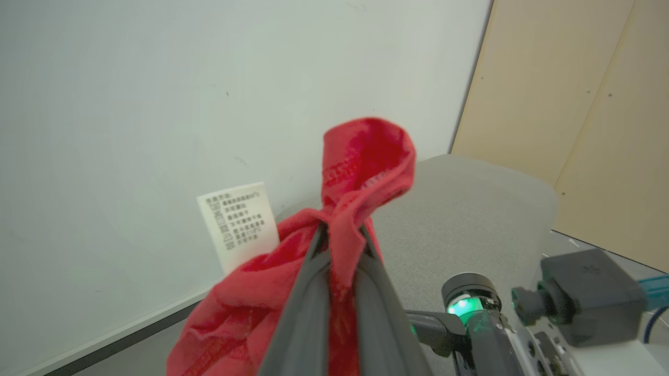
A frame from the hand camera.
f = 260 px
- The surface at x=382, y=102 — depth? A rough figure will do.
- The range from the camera to the surface at x=382, y=102 is 103 centimeters.
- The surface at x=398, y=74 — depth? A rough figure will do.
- The range from the camera to the surface at x=398, y=74 is 103 centimeters.
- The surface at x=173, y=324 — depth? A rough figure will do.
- The range from the camera to the surface at x=173, y=324 is 70 centimeters.
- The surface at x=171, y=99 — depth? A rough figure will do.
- The range from the camera to the surface at x=171, y=99 is 52 centimeters.
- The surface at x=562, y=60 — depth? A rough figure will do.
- The range from the camera to the surface at x=562, y=60 is 103 centimeters.
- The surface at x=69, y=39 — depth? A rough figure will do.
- The range from the camera to the surface at x=69, y=39 is 38 centimeters.
